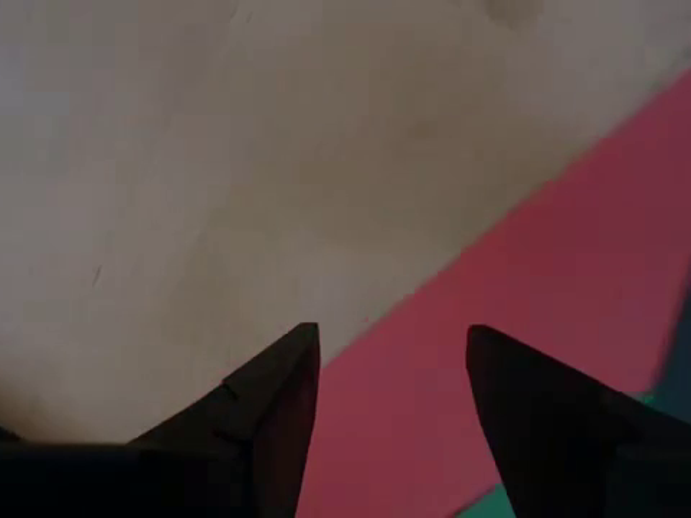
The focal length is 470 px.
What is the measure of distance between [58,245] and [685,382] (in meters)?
0.21

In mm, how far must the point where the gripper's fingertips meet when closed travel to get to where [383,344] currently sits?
44

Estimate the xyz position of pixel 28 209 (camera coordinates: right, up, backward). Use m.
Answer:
(-0.106, 0.017, -0.156)

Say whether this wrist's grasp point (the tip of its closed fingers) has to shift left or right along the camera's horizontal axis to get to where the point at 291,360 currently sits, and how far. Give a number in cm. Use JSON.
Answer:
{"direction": "left", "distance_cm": 2.0}

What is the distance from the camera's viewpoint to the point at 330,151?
133mm

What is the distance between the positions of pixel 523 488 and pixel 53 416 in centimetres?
18.6

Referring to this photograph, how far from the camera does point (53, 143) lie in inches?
5.74

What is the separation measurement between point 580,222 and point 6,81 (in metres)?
0.17

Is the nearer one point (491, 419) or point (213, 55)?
point (491, 419)

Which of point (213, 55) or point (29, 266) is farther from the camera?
point (29, 266)

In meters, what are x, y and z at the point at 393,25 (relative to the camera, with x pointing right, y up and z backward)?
(0.012, 0.060, -0.120)

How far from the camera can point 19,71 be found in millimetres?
139

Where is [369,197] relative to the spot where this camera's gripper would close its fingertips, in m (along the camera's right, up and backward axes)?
(-0.004, 0.038, -0.027)

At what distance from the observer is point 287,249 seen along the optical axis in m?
0.15

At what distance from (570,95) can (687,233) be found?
0.05 m

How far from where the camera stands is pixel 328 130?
0.13 m

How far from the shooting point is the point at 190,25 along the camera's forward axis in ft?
0.42

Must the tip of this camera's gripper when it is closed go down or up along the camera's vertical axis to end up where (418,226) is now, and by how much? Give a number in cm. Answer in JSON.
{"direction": "up", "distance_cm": 3.0}

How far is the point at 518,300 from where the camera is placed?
0.14 metres

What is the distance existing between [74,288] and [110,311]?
0.01m

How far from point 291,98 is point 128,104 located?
0.05 m

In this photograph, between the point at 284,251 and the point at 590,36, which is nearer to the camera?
the point at 590,36

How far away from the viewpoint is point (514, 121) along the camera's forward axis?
123 millimetres

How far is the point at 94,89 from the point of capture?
0.14 metres

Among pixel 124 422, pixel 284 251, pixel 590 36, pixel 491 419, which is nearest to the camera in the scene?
pixel 491 419

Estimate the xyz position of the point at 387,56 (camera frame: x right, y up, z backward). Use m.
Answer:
(0.011, 0.053, -0.122)

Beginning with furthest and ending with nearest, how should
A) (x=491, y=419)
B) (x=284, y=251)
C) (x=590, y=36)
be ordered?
(x=284, y=251)
(x=590, y=36)
(x=491, y=419)
